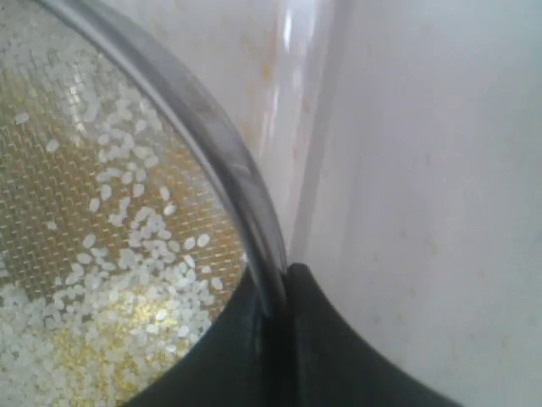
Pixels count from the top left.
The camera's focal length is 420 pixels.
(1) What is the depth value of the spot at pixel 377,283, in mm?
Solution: The depth is 179 millimetres.
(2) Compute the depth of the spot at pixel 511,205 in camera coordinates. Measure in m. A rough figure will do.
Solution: Looks like 0.16 metres.
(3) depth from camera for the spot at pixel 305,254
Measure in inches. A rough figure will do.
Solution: The camera is 7 inches from the spot at pixel 305,254.
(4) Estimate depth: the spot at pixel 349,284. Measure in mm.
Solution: Its depth is about 180 millimetres.
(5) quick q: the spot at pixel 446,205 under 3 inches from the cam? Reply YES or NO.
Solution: NO.
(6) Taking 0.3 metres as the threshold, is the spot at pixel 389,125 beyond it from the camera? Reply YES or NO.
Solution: NO.
